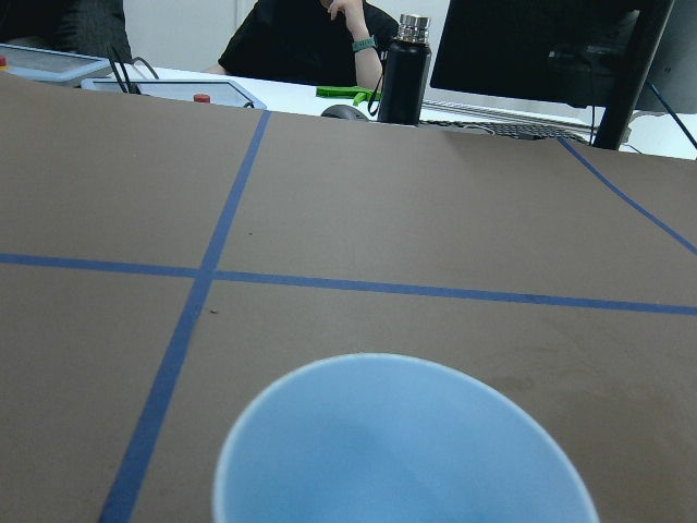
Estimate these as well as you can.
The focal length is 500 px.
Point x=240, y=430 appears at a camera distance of 17.0 centimetres.
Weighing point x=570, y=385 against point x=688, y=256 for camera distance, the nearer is point x=570, y=385.
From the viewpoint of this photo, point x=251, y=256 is 34.0 centimetres away.
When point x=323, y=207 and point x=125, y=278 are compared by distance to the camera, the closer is point x=125, y=278.
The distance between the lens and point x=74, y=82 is 91.9 centimetres.
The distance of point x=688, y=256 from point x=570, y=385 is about 24.4 centimetres.
